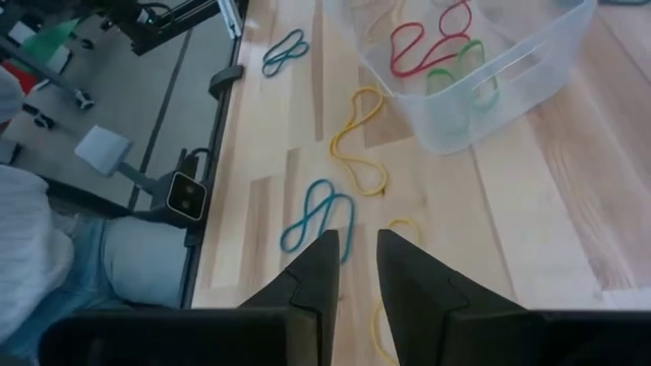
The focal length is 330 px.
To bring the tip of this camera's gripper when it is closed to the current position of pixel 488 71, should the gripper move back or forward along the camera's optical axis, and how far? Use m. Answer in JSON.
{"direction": "forward", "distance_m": 0.092}

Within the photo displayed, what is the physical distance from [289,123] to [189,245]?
0.172 m

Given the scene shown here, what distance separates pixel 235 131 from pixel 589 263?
0.368 m

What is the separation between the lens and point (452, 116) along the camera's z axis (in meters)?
0.228

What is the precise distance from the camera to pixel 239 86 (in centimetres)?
46.0

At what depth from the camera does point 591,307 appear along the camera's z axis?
0.618 feet

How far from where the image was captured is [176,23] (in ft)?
2.078

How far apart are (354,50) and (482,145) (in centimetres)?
20.1

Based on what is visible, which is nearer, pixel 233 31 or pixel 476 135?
pixel 476 135

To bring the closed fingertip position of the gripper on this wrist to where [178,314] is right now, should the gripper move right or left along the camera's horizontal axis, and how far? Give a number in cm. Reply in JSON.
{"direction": "left", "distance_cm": 2.7}

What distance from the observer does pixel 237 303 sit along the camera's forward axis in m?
0.296

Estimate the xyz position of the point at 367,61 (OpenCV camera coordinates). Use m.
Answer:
(0.046, -0.140, 0.369)

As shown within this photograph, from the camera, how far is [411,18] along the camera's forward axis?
37.1 cm

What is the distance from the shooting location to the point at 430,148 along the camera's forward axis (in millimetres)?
277

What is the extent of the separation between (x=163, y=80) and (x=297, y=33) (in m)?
2.351

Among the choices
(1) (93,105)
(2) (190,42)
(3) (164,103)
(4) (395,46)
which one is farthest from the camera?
(1) (93,105)

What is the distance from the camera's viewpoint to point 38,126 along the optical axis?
3.145m

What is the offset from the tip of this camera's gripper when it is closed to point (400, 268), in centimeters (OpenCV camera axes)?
(0.8, 0.2, -2.8)

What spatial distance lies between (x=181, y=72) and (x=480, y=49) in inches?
97.48

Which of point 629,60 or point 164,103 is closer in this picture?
point 629,60

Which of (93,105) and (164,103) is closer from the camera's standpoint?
(164,103)

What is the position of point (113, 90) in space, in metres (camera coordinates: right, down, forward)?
(-1.794, -0.800, 2.754)

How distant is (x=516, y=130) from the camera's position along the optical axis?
25.7 centimetres

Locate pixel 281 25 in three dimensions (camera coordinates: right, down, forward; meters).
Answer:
(-0.067, -0.237, 0.487)

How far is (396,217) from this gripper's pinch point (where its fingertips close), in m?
0.165

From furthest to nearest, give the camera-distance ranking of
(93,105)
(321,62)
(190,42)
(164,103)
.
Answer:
(93,105)
(190,42)
(164,103)
(321,62)

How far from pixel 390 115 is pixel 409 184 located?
0.080 metres
